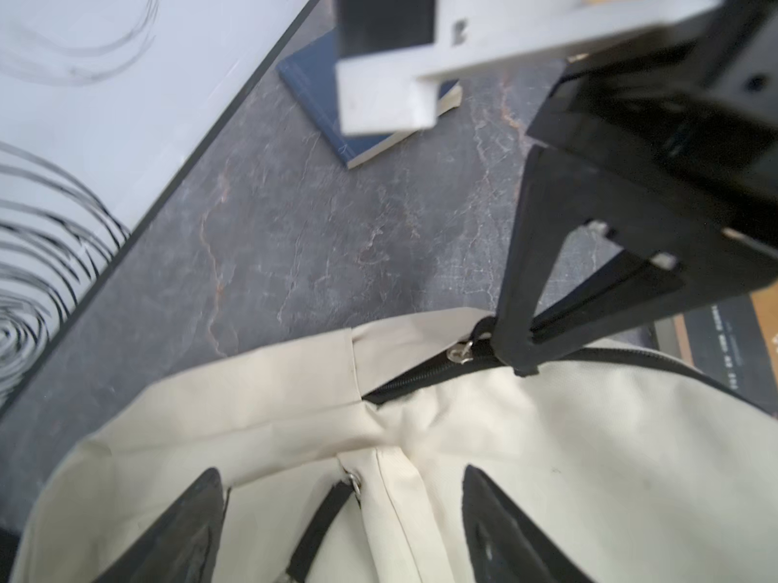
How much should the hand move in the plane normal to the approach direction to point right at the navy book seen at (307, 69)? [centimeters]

4.3 cm to the left / 13.5 cm up

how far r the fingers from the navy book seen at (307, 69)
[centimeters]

40.7 cm

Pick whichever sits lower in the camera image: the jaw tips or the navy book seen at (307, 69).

the jaw tips

